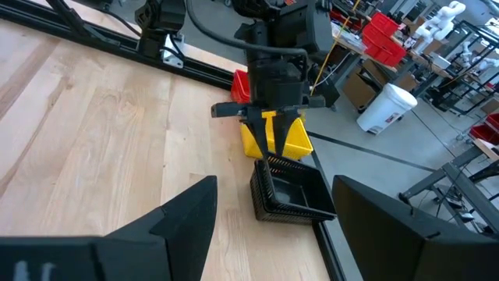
1. Does the yellow basket @ column 299, row 148 show up to the right of the hand in the frame?
A: Yes B: No
A: Yes
2. Which horizontal direction in the frame should the gripper slide to get away from the black basket @ column 290, row 191?
A: right B: left
B: left
3. which way does the yellow basket @ column 299, row 148 move in the image to get to the black basket @ column 290, row 191, up or down?
A: down B: up
A: down
